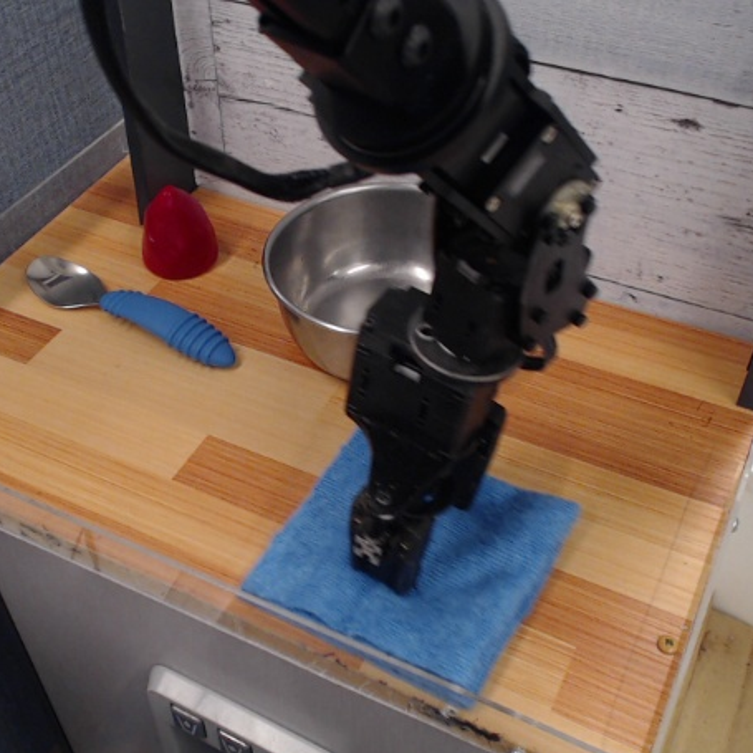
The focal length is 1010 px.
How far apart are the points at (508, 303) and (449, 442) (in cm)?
6.4
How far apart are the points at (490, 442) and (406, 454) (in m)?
0.056
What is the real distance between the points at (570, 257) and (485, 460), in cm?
12.8
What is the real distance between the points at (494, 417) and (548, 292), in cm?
9.8
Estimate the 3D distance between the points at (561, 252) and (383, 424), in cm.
10.2
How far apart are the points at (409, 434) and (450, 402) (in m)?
0.026
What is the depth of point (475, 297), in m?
0.320
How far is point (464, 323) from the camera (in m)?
0.329
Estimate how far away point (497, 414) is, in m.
0.408
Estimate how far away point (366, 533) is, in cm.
35.9
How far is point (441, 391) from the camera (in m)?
0.348
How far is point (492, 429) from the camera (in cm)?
40.6
